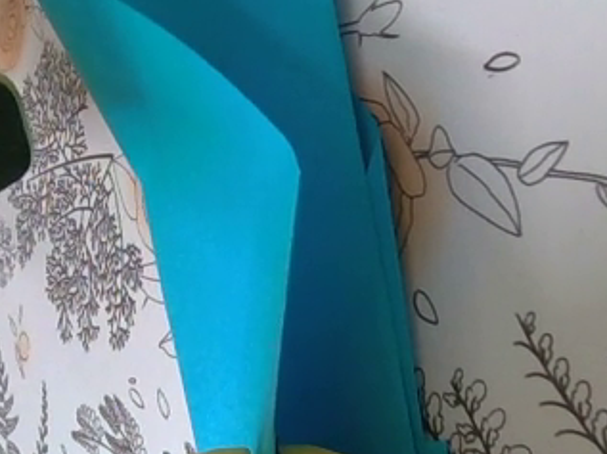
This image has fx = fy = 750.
**Question:** How far away from the viewer does the surface at (439, 259) sit? Give it in cm. No need to be exact. Answer in JSON.
**Answer:** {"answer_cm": 9}

**Question:** How distant is the surface at (418, 33) from the surface at (89, 294)? Give it in cm. No need to be exact. Answer in JSON.
**Answer:** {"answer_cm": 10}

**Question:** Tell me the distance from the camera to the surface at (255, 242). Give it in cm. No need to be exact. Answer in JSON.
**Answer:** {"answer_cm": 11}

**Question:** Order the surface at (337, 363) and the surface at (89, 294) by distance to the camera: which is closest? Answer in JSON.
**Answer:** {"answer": "surface at (337, 363)"}

